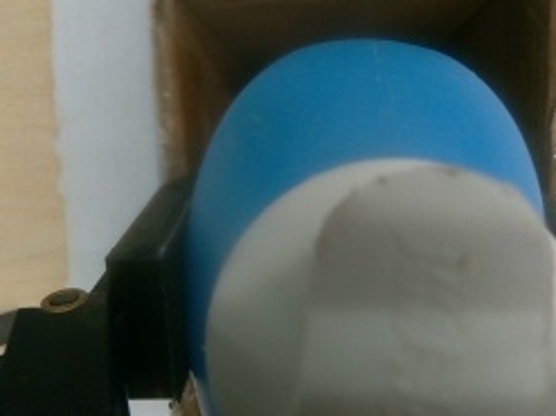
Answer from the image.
Query: What's the distance to pixel [34, 223] from the camera position?
(a) 0.315 m
(b) 0.622 m
(c) 1.229 m
(d) 0.159 m
Result: (a)
Query: Distance from camera to pixel [318, 19]: does it exceed 0.3 m?
(a) No
(b) Yes
Result: (a)
Query: Distance of pixel [172, 21] from the lens?
(a) 0.461 m
(b) 0.908 m
(c) 0.119 m
(d) 0.234 m
Result: (c)
Query: I'm trying to figure out if pixel [167, 149] or pixel [59, 315] is closer to the camera. Which?
(a) pixel [59, 315]
(b) pixel [167, 149]
Result: (a)
